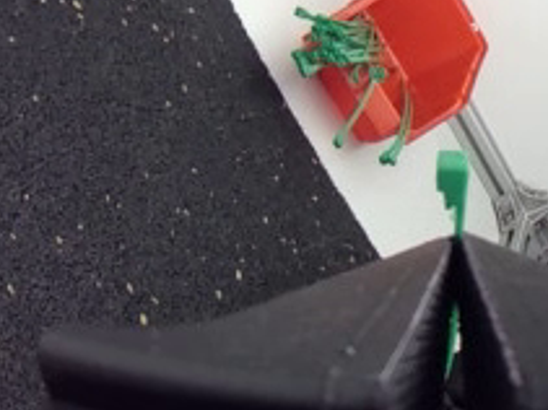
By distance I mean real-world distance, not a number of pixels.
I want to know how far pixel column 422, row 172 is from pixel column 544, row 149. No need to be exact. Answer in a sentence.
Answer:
The Euclidean distance from pixel column 422, row 172 to pixel column 544, row 149 measures 243 millimeters.
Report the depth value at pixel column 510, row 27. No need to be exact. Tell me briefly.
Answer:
The camera depth at pixel column 510, row 27 is 754 millimeters.
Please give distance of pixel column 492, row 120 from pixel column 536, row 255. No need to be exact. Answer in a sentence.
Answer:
From pixel column 492, row 120 to pixel column 536, row 255 it is 217 millimeters.
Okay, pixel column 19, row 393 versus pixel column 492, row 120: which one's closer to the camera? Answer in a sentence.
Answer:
Of pixel column 492, row 120 and pixel column 19, row 393, the one nearer the lens is pixel column 19, row 393.
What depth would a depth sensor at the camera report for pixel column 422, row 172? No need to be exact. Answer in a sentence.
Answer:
Pixel column 422, row 172 appears at a camera distance of 714 millimeters.
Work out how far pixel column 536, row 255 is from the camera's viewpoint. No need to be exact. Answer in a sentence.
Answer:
In this image, the depth of pixel column 536, row 255 is roughly 814 millimeters.
